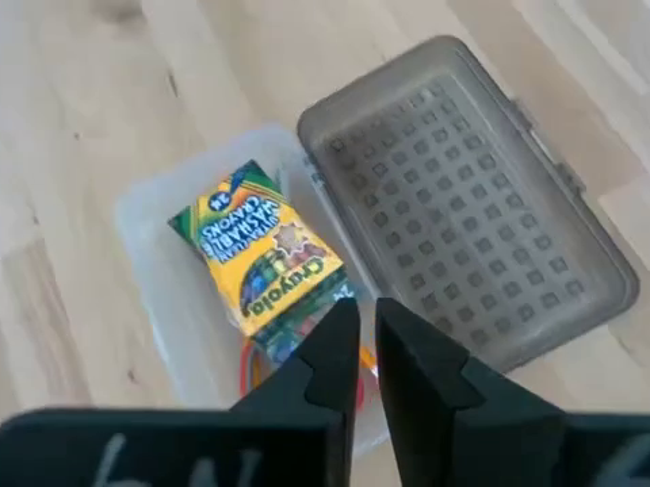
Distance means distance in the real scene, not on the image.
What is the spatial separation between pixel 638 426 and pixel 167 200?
34.2cm

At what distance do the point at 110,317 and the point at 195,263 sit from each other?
71mm

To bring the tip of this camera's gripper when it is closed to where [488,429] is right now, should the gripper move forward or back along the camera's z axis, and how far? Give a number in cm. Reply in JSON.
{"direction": "back", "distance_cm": 5.7}

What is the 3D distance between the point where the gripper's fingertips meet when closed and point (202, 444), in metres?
0.077

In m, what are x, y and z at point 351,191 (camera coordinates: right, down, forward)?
(0.020, -0.039, 0.333)

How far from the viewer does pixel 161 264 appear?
32.5 cm

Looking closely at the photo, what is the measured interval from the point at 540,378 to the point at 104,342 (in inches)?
11.69

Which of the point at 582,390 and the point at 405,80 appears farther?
the point at 405,80

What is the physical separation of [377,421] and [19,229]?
30.4 centimetres

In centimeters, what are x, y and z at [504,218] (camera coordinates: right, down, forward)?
(13.0, -1.8, 32.0)

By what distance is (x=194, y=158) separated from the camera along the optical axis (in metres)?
0.350

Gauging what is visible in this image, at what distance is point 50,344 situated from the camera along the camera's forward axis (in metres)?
0.311

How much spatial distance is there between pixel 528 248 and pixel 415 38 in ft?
0.655

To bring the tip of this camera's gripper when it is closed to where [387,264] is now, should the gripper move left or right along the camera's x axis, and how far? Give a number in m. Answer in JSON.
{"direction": "right", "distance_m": 0.034}

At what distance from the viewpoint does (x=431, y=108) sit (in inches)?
13.78

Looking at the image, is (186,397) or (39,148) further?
(39,148)

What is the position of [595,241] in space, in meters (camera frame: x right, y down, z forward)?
(0.192, -0.001, 0.313)

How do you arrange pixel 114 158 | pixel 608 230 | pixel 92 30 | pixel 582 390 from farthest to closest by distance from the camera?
pixel 92 30 > pixel 114 158 > pixel 608 230 > pixel 582 390

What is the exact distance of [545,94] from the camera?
0.351 m

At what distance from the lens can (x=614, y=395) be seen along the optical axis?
0.281 metres

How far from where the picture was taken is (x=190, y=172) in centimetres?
34.7

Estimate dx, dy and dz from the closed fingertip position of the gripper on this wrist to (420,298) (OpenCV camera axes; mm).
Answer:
(56, 19, 197)

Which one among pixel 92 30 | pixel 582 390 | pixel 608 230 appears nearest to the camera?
pixel 582 390

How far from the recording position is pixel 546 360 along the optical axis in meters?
0.290

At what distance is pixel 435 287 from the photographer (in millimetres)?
308

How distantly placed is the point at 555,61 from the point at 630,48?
0.063 m
